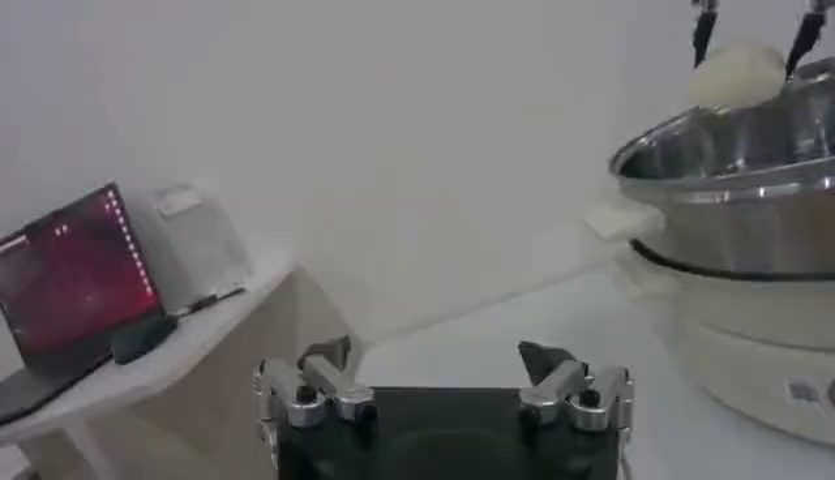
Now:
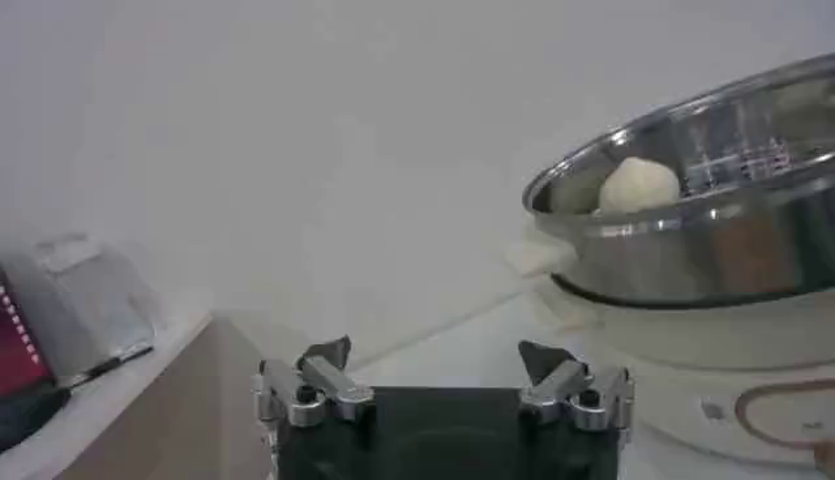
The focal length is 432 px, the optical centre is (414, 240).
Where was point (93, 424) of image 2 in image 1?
[200, 346]
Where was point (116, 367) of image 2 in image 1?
[214, 303]
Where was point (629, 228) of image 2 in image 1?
[725, 195]
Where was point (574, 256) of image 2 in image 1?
[661, 222]
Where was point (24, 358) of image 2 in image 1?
[140, 288]
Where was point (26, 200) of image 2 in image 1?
[145, 151]
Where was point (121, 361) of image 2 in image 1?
[218, 299]
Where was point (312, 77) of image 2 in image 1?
[399, 40]
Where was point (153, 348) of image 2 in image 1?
[244, 290]
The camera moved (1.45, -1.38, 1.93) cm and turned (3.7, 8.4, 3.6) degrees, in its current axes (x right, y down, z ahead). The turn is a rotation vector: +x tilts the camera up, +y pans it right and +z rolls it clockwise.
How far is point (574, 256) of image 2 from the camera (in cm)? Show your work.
In image 1: (661, 222)
Lens distortion: small
With the camera's turn undone = (661, 222) rotated by (-3.7, -8.4, -3.6) degrees = (582, 238)
Shift in y = 238 - 256 = -18 px
Pixels from centre = 238 - 240 = -2 px
Depth = (focal length * move down - pixels from centre * move ahead) / shift = (432 * (-1.38) - (-2) * 1.93) / (-18) = (-596.16 - (-3.86)) / (-18) = -592.3 / (-18) = 32.9 cm
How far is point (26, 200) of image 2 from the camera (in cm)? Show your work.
In image 1: (145, 151)
Lens distortion: small
With the camera's turn undone = (145, 151) rotated by (-3.7, -8.4, -3.6) degrees = (46, 192)
Shift in x = 46 - 26 = 20 px
Pixels from centre = 46 - 414 = -368 px
Depth = (focal length * move right - pixels from centre * move ahead) / shift = (432 * 1.45 - (-368) * 1.93) / 20 = (626.4 - (-710.24)) / 20 = 1336.64 / 20 = 66.8 cm
